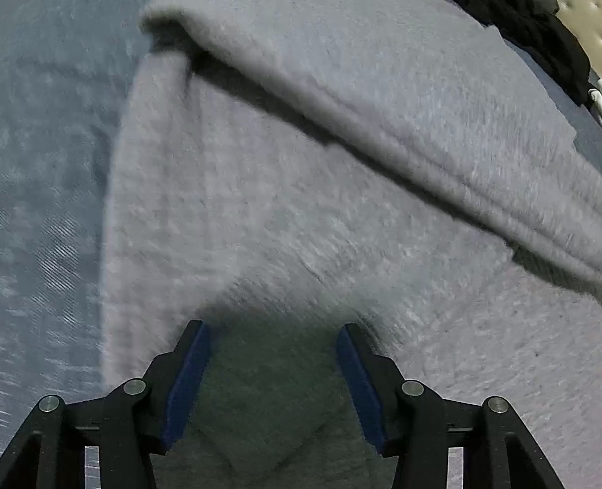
From the viewpoint, point column 245, row 90 is farther than point column 362, row 298 by approximately 32 mm.
As for point column 306, row 65 and point column 228, row 331, the farther away is point column 306, row 65.
From the look of it, point column 122, row 100 is 137 mm from the camera.
Seen from the camera, point column 242, row 412 lies at a depth of 101 mm.
The distance from point column 228, row 331 to point column 362, row 298 is 55 mm.
The range from the camera to point column 164, row 155 is 124 mm.
Point column 122, row 100 and point column 164, row 155 sit about 58 mm from each other.
